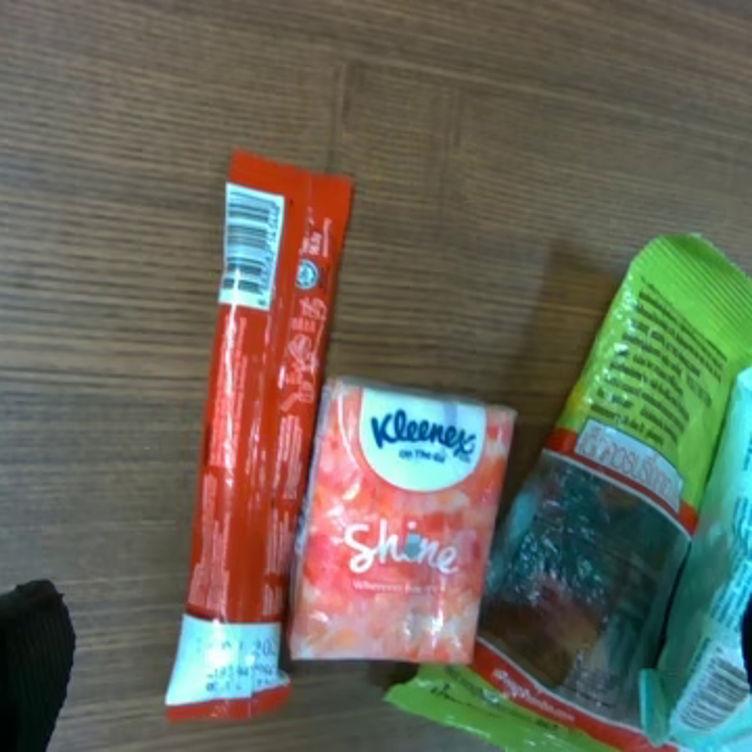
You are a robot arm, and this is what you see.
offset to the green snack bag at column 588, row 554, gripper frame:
5 centimetres right, 7 centimetres down, 9 centimetres forward
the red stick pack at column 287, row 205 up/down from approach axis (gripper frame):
3 centimetres up
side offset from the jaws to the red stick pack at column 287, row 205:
3 centimetres left
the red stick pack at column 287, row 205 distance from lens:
19 centimetres
